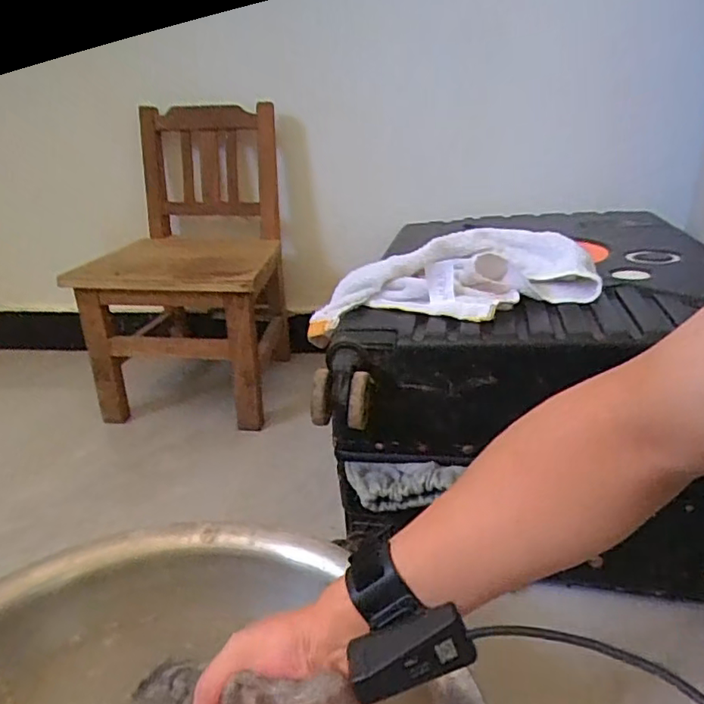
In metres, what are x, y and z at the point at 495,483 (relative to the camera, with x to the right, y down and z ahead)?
(0.086, 0.079, 0.345)

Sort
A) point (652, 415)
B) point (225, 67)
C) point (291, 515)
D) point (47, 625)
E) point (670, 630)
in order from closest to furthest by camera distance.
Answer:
point (652, 415) → point (47, 625) → point (670, 630) → point (291, 515) → point (225, 67)

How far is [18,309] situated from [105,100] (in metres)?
0.528

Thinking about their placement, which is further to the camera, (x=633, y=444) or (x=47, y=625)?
(x=47, y=625)

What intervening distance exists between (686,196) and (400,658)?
39.67 inches

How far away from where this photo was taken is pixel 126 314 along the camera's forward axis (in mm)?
1091

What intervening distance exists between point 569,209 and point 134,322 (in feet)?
2.680

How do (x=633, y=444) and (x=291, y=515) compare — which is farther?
(x=291, y=515)

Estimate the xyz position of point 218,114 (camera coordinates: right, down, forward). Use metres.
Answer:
(-0.239, -0.424, 1.032)

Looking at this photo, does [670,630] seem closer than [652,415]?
No

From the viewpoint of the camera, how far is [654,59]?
0.669 meters

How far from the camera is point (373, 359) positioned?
55.8 centimetres

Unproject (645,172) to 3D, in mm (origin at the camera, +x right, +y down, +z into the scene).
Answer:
(467, -285, 920)

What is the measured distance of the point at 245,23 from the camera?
2.743 feet

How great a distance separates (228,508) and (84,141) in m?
0.782

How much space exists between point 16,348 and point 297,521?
944 mm

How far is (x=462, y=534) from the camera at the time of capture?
1.138 ft

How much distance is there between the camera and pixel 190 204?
1.137 m

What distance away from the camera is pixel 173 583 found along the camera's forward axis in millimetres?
539

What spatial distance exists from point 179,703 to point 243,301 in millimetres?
540

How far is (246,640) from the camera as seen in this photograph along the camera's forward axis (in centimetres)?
37.6

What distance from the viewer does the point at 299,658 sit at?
0.358 m

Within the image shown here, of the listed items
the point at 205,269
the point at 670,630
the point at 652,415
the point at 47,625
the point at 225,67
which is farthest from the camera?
the point at 225,67
